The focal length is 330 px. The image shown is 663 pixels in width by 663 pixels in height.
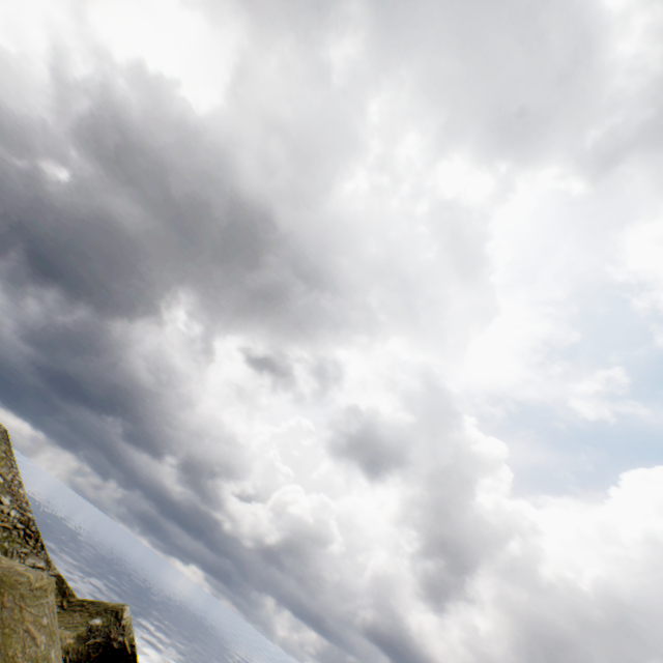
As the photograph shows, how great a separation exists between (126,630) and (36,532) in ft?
51.2

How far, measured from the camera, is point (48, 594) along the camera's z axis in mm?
16688

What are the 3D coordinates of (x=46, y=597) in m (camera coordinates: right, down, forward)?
(-14.19, 13.21, 16.48)

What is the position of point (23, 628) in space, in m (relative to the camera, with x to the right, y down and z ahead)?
(-13.71, 13.20, 14.74)

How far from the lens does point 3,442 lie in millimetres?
42594

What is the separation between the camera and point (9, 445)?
43.3m

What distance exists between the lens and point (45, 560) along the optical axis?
34531mm

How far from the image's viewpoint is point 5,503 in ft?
118

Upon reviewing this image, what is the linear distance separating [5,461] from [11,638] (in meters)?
37.3

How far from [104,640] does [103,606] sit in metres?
3.56

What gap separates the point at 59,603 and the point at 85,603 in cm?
214

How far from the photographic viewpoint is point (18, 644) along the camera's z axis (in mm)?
14211

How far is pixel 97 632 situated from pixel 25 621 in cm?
2024

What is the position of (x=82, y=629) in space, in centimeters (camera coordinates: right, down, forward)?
(-2123, 2538, 2825)

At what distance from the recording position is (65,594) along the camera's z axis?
3247 centimetres

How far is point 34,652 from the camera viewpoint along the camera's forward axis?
48.2ft

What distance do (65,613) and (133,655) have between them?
7139 millimetres

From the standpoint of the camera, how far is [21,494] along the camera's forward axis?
38812mm
